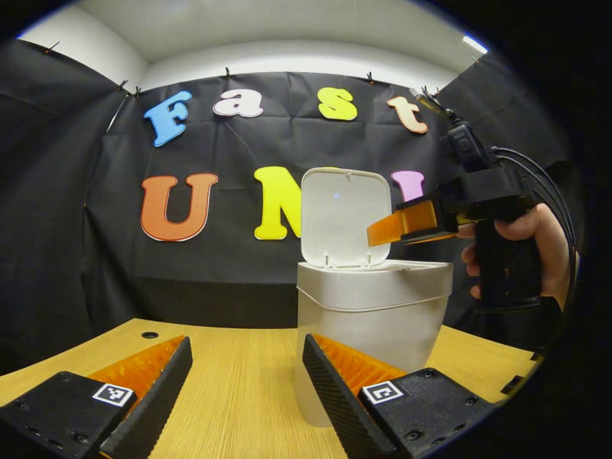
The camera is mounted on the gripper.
Question: I'm trying to tell which is farther from the camera, the spot at [94, 192] or the spot at [136, 163].
Answer: spot at [136, 163]

Question: Find the distance between the spot at [94, 192] and the spot at [221, 266]. [m] Roughly is fine. Leave out the unit.
Answer: 0.59

Question: Which object has the greater depth, the spot at [121, 385] or the spot at [185, 218]?
Answer: spot at [185, 218]

Question: What's the depth of the spot at [268, 202] in this frame? [m] Roughly is fine. Leave out the unit.
Answer: 0.74

Question: What is the true 3D distance from the spot at [246, 203] to the spot at [136, 163]? [m] Roughly is fine. Leave out the unit.
Answer: 0.49

Question: How far from the camera would you say the spot at [246, 203] is? [m] Roughly is fine. Leave out the unit.
Answer: 0.73

Question: What's the camera depth reading for the spot at [221, 266]? [m] Roughly is fine. Leave out the unit.
Answer: 0.66

Question: Please compute the straight-line distance between the spot at [268, 202] and the spot at [121, 385]. [m] Roughly is fine. Leave out the unit.
Answer: 0.71

